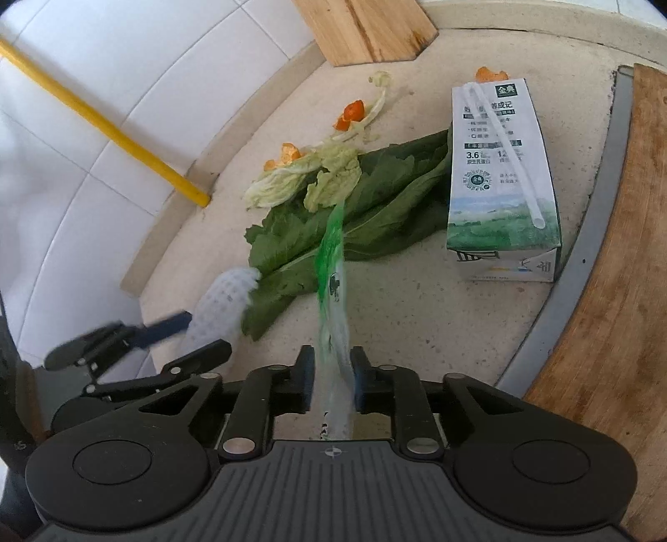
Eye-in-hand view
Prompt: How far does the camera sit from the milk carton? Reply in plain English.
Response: The estimated depth of the milk carton from the camera is 127 millimeters.

